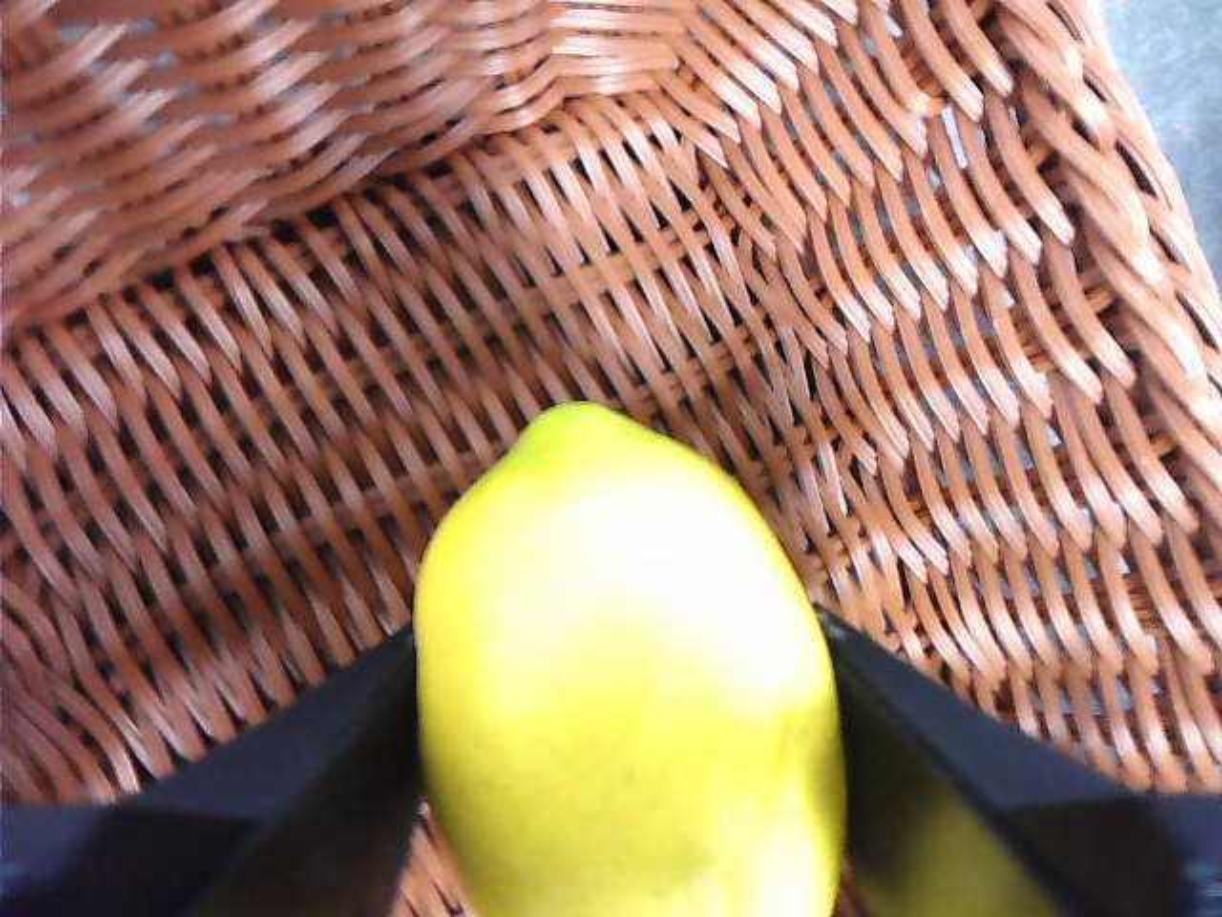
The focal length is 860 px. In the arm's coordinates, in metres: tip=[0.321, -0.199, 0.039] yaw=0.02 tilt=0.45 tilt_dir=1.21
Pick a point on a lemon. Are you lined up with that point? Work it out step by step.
Lemon: at (632, 667)
Where the gripper would land: (625, 634)
Offset right in the image ≈ -0.006 m
Offset up in the image ≈ 0.002 m
Image right, in the arm's axes = (cos(yaw), sin(yaw)) = (cos(0.02), sin(0.02)) = (1.000, 0.020)
Image up, in the arm's axes = (-sin(yaw), cos(yaw)) = (-0.020, 1.000)
Move = offset right · image right + offset up · image up = -0.006 · (1.000, 0.020) + 0.002 · (-0.020, 1.000) = (-0.006, 0.002) m
Goal = tip + move = (0.321, -0.199) + (-0.006, 0.002) = (0.315, -0.197) m
Length of the move = √((-0.006)² + 0.002²) = 0.006 m
Lined up (within 0.02 m)? 0.006 < 0.02, so yes
